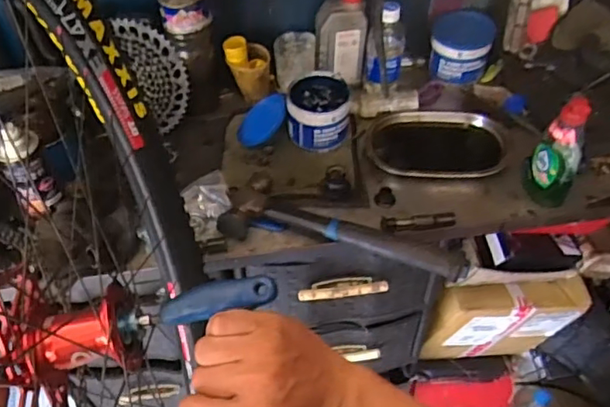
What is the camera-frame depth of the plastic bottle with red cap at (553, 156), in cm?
76.1
